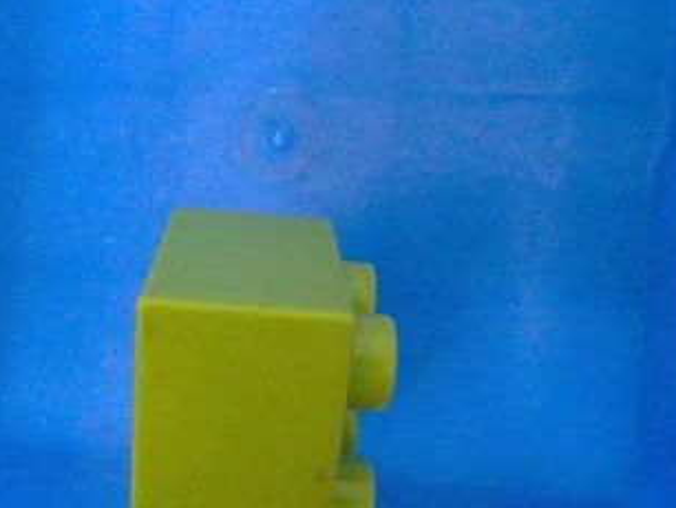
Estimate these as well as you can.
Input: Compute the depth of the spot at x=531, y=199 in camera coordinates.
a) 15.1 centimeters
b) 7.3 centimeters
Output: a
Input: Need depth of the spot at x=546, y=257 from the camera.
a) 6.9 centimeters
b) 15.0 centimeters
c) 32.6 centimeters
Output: b
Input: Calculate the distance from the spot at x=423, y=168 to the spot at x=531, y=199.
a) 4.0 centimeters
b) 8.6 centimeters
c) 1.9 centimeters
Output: c
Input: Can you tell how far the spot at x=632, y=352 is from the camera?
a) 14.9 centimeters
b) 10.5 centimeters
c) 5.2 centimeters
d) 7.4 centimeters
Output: a
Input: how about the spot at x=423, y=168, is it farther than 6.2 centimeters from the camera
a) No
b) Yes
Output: b
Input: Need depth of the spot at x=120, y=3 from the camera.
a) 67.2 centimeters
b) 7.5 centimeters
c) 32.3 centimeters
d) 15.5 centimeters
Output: d
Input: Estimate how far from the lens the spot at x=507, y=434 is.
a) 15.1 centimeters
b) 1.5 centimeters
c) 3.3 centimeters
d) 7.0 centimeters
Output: a
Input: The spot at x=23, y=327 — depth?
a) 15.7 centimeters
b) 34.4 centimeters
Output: a
